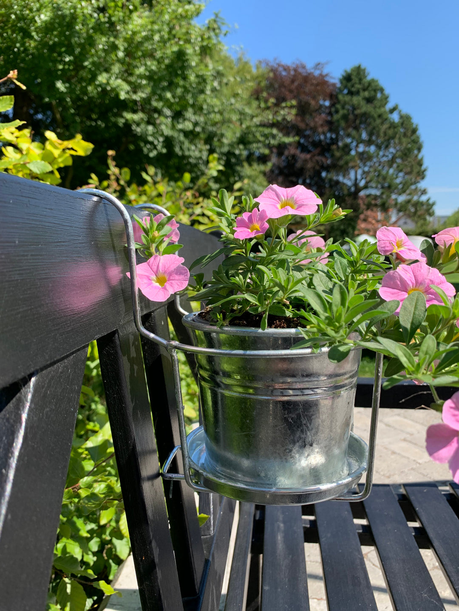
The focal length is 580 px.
**How long is the pot rim, measured along its longest visible side?
(1) 12.6 cm (2) 23.9 cm**
(1) 12.6 cm

**How far back from the lens is the galvanised metal flower pot?
(1) 26.1 cm (2) 40.9 cm (3) 64.1 cm**
(2) 40.9 cm

**21 cm of clearance, enough for the galvanised metal flower pot?
(1) No (2) Yes**
(2) Yes

